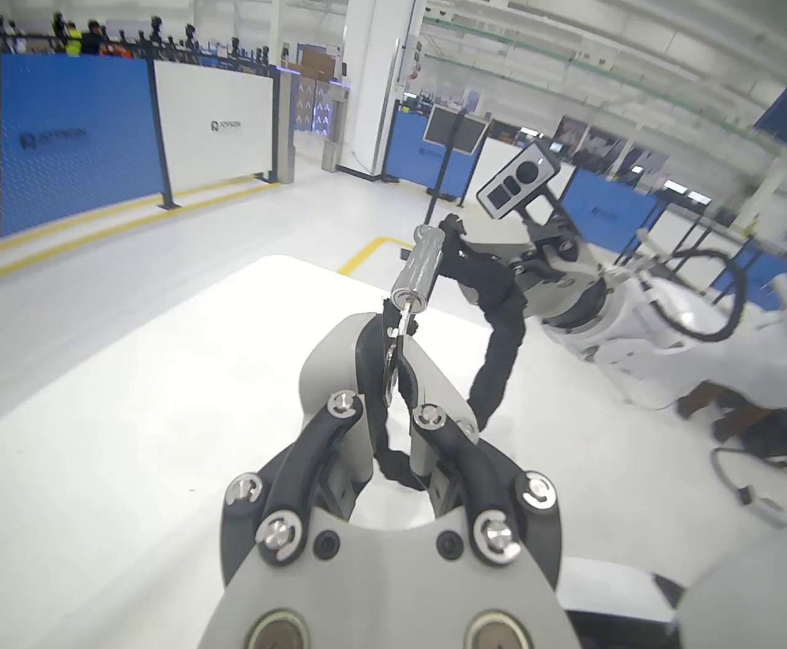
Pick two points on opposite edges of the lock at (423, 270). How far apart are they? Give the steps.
Physical size: about 1.6 cm
Endpoints: (405, 264), (437, 275)
Size in the image = sqrt((437 - 405)^2 + (275 - 264)^2) = 34 px
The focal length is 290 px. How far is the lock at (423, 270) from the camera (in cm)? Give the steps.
Distance = focal length * physical size / size in the image = 290 * 1.6 / 34 = 13.6 cm
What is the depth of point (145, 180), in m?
2.170
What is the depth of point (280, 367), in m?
0.441
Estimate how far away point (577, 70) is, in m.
3.800
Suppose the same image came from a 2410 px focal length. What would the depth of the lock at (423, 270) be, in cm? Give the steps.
Distance = focal length * physical size / size in the image = 2410 * 1.6 / 34 = 113.4 cm
